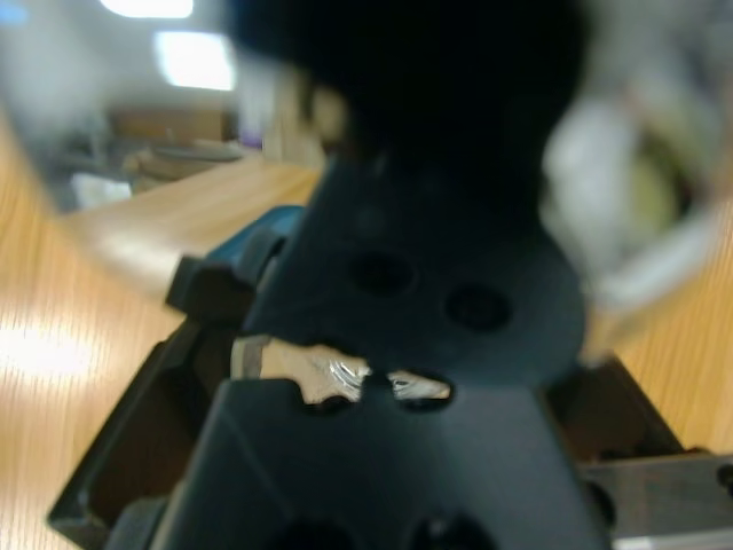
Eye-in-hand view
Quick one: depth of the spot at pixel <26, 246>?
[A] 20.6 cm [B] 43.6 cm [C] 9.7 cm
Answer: A
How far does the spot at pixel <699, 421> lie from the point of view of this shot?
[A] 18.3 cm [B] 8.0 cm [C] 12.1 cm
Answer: A
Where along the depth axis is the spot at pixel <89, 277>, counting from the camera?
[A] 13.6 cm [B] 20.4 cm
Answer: B
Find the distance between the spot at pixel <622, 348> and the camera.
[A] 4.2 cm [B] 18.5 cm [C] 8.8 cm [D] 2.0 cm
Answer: B
